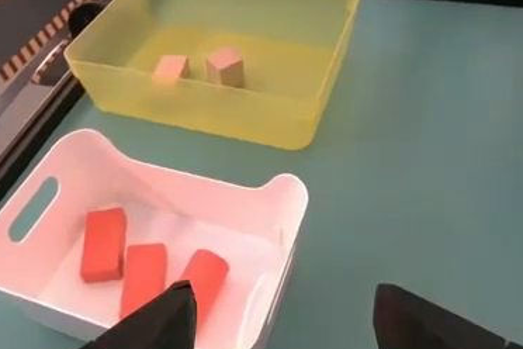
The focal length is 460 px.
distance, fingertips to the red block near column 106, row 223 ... 29.2 cm
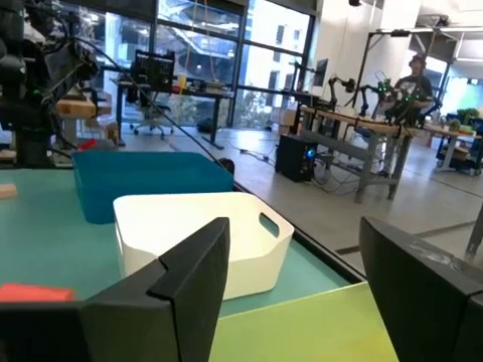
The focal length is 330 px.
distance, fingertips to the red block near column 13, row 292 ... 31.8 cm
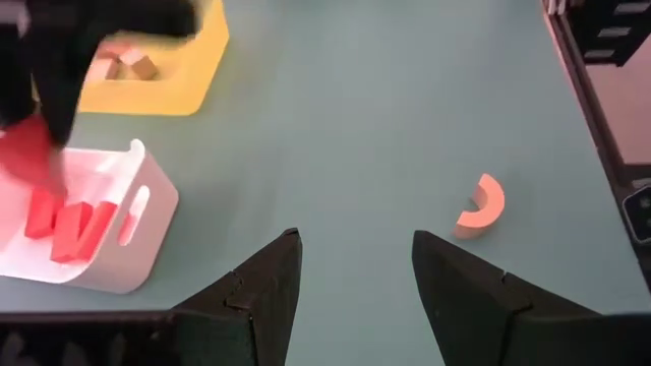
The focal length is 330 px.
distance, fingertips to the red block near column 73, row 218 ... 37.7 cm
